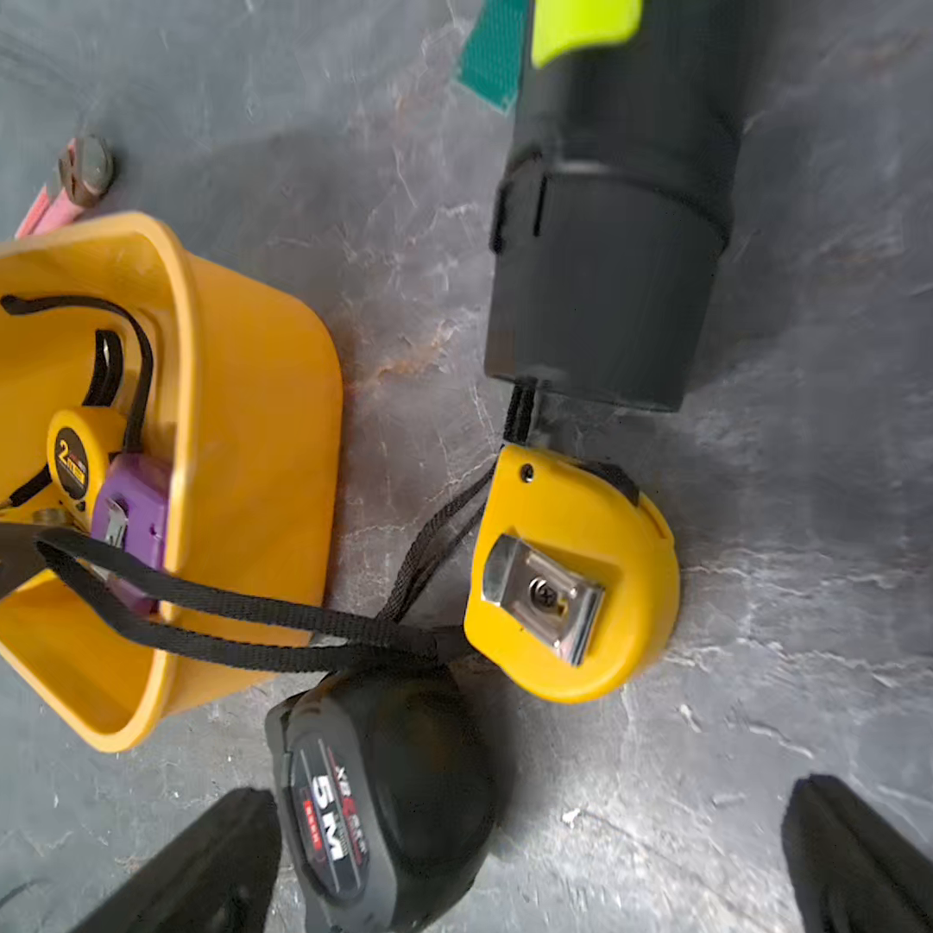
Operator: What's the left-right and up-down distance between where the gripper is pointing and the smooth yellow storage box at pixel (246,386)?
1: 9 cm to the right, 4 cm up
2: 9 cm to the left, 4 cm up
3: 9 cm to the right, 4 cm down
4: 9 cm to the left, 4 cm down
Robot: 2: 9 cm to the left, 4 cm up
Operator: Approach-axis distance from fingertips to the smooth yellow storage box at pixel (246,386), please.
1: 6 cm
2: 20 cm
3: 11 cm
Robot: 3: 11 cm
